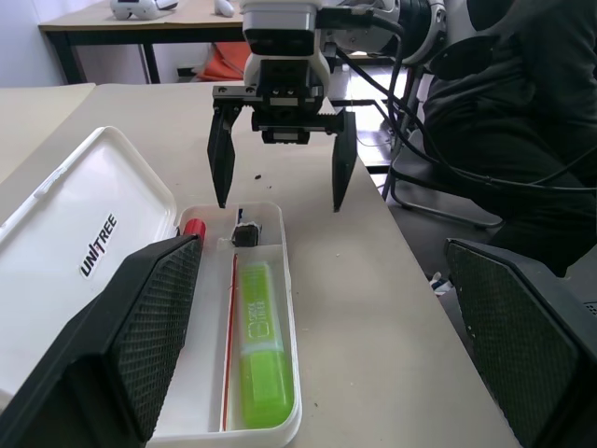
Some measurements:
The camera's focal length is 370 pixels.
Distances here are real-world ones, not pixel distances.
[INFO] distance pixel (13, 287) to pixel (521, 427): 193 millimetres.
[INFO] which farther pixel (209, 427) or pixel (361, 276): Pixel (361, 276).
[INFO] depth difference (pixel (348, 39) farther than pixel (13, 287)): 153 millimetres.
